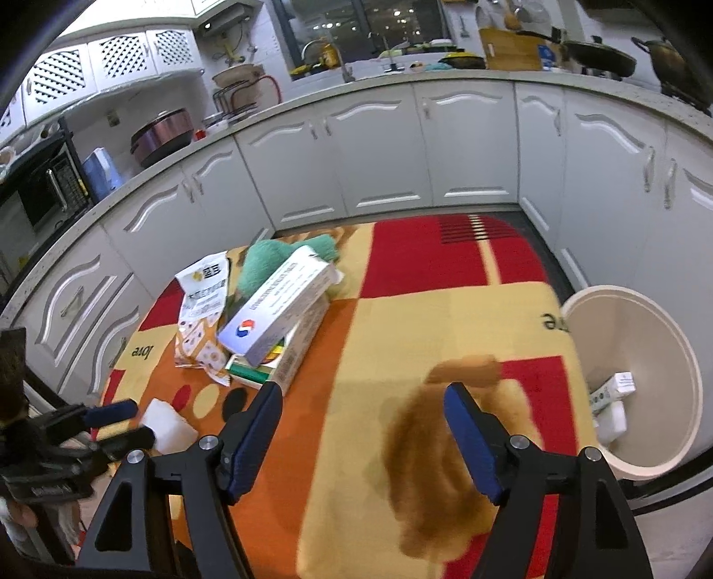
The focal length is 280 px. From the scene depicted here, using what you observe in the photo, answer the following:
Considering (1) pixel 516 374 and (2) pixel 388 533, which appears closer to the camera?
(2) pixel 388 533

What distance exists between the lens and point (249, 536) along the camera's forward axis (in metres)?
0.132

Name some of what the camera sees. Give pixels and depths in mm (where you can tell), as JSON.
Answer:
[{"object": "bin", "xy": [669, 356]}, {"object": "blanket", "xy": [424, 321], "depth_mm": 227}]

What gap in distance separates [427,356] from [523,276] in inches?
5.18

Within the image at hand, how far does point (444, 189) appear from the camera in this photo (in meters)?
1.228

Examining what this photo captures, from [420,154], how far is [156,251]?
1181 mm

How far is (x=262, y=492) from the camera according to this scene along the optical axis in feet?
0.513

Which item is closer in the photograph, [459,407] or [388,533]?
[459,407]

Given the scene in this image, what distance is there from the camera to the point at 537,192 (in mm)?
915

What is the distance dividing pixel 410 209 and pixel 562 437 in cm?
137.8

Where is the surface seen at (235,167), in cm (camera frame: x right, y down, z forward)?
(-62.4, -75.7, 114.4)

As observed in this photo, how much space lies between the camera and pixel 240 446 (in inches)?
2.89

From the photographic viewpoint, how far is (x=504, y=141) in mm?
959

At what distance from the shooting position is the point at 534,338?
18.6 cm

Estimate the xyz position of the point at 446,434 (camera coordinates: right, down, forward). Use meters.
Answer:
(0.056, 0.076, 0.159)

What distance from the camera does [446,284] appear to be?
25.0cm

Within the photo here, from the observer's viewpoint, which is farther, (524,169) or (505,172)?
(505,172)

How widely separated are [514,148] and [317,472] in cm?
143.1
